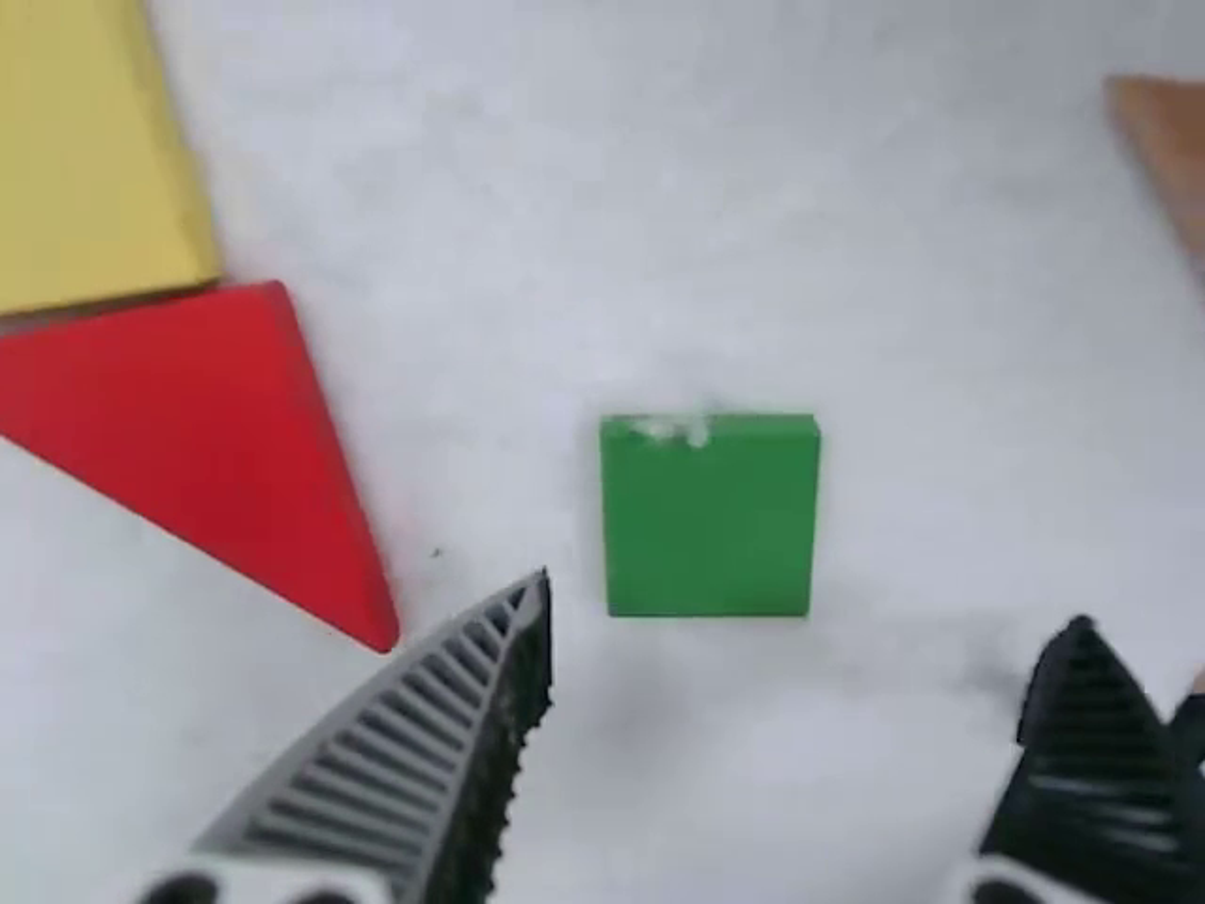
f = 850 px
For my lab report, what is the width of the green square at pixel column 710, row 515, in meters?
0.035 m
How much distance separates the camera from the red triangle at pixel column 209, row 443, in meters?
0.142 m
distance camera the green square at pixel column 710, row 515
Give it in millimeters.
139 mm
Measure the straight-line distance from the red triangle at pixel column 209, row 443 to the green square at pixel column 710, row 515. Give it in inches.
3.3 in
